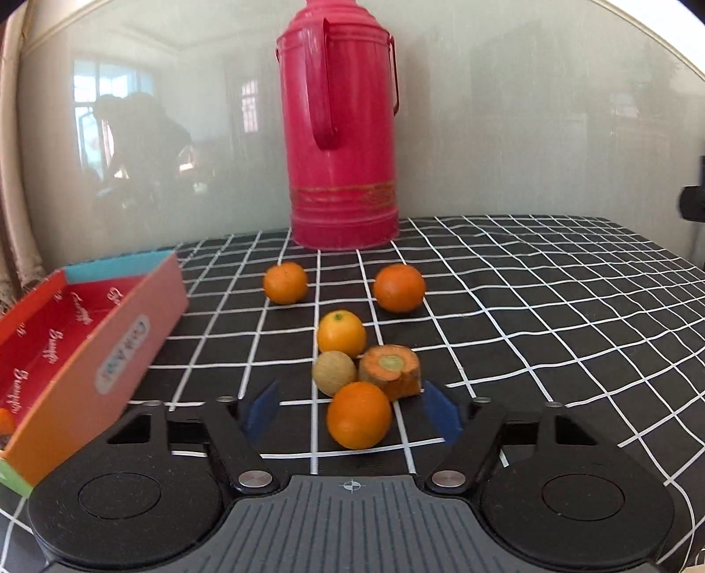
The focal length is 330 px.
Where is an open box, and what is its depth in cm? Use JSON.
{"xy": [128, 334], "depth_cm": 18.6}
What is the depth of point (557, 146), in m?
0.481
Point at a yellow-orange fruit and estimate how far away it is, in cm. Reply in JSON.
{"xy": [341, 332], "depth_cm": 19.9}
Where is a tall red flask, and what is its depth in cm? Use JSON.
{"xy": [339, 132], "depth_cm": 32.9}
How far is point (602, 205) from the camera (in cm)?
53.7
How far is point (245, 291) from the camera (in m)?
0.315
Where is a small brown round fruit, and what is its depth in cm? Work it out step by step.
Position in the image: (334, 373)
Endpoints: (315, 382), (350, 358)
Size in the image = sqrt((350 - 315)**2 + (382 - 358)**2) = 42 px
Real size ~ 2.4 cm
Depth = focal length * real size / size in the image = 330 * 2.4 / 42 = 18.9 cm
